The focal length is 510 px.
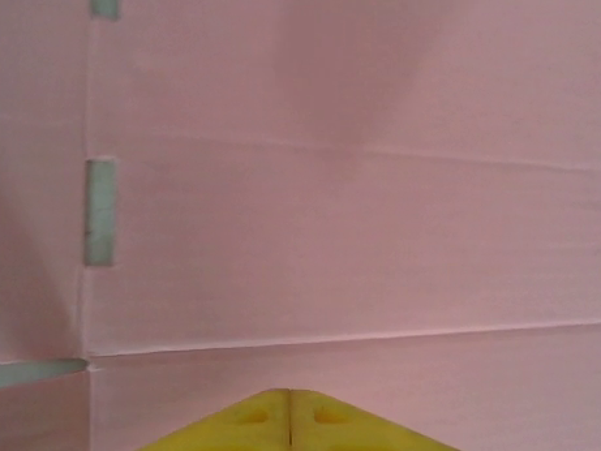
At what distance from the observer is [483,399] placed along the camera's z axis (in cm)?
13.4

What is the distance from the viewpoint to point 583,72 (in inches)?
5.30

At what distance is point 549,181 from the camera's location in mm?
134

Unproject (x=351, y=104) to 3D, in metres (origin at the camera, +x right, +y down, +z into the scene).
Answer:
(0.011, -0.026, 0.111)

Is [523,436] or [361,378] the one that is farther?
[523,436]

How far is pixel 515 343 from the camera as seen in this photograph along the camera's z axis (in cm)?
13.6

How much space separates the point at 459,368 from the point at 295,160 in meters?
0.068

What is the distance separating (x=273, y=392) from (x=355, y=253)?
0.130 feet

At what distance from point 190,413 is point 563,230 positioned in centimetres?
10.6

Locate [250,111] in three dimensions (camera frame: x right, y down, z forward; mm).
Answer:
(-10, -23, 103)

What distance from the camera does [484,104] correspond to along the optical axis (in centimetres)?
12.4

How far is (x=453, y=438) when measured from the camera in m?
0.131

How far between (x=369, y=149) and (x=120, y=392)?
0.237 feet

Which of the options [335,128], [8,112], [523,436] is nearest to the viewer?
[8,112]

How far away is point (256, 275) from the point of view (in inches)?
4.20

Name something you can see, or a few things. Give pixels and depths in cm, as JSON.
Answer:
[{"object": "pink card", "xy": [373, 237], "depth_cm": 11.6}]

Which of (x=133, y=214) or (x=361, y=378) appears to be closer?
(x=133, y=214)

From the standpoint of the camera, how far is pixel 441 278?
0.124 m
